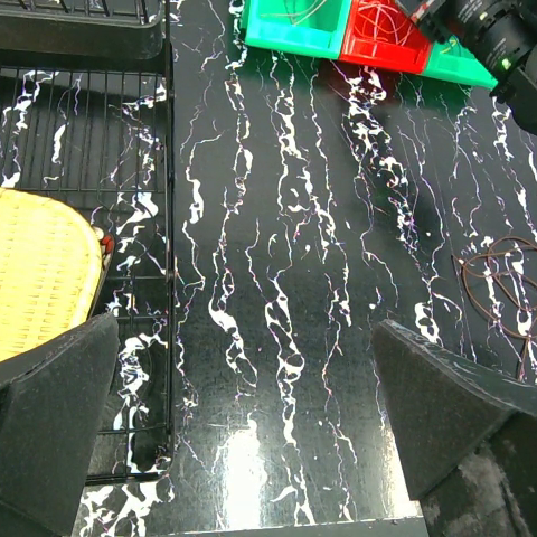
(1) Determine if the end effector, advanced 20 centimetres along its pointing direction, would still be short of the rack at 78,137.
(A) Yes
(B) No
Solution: (A)
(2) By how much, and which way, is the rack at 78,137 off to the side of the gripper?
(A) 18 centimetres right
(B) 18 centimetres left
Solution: (B)
